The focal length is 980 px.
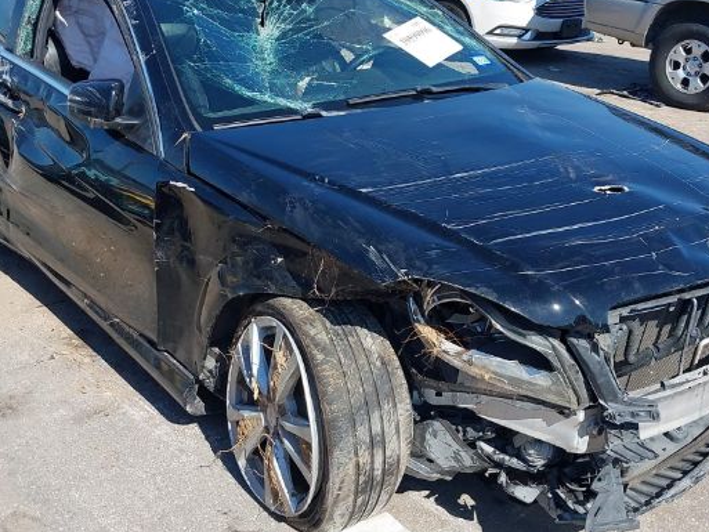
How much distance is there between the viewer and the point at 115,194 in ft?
11.6

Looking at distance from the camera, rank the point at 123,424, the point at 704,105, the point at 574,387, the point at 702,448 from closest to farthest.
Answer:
the point at 574,387
the point at 702,448
the point at 123,424
the point at 704,105

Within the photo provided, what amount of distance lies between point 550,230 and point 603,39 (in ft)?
37.1

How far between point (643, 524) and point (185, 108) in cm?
207

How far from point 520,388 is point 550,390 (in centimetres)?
8

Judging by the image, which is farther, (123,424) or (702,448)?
(123,424)

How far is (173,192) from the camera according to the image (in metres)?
3.27

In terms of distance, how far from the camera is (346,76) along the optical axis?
3.81m

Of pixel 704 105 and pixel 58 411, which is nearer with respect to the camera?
pixel 58 411

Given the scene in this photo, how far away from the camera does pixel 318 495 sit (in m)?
2.97

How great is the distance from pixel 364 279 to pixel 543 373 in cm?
55

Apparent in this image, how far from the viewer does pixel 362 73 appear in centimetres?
387

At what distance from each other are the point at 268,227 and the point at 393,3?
70.4 inches

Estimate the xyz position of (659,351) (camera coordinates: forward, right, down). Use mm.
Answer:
(2846, 877, 245)

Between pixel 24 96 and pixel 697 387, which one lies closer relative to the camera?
pixel 697 387

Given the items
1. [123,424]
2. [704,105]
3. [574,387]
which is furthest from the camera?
[704,105]

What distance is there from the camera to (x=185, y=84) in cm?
345

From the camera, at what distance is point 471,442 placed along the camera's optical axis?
2.84 m

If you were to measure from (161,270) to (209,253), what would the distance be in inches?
12.1

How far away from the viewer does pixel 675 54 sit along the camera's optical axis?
29.7ft

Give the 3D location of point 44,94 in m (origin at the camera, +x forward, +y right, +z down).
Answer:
(4.00, -1.27, -0.70)

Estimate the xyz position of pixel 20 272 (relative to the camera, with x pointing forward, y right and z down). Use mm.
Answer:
(5169, -1747, 34)

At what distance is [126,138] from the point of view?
138 inches
